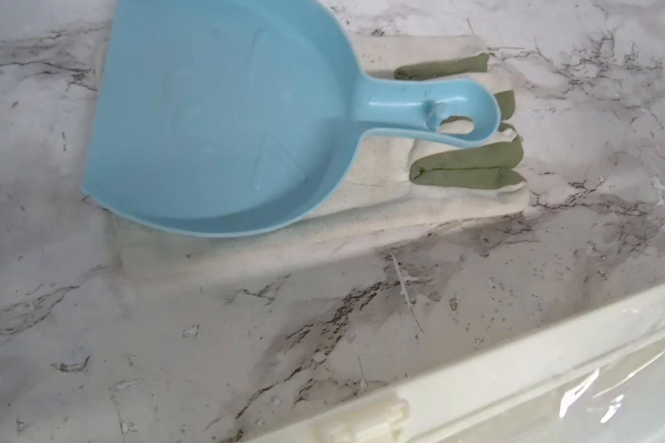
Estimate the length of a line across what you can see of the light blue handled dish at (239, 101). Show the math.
Actual size ≈ 12.4 cm
Edge pixels: (274, 229), (320, 4)
Size in pixels = √((320 − 274)² + (229 − 4)²) = 230 px
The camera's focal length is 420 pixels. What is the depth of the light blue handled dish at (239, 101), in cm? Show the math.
Distance = focal length × actual size ÷ size in pixels = 420 × 12.4 ÷ 230 = 22.6 cm
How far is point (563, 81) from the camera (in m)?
0.343
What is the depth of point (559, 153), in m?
0.315
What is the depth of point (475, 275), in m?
0.258
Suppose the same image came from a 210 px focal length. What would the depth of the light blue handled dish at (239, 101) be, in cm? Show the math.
Distance = focal length × actual size ÷ size in pixels = 210 × 12.4 ÷ 230 = 11.3 cm
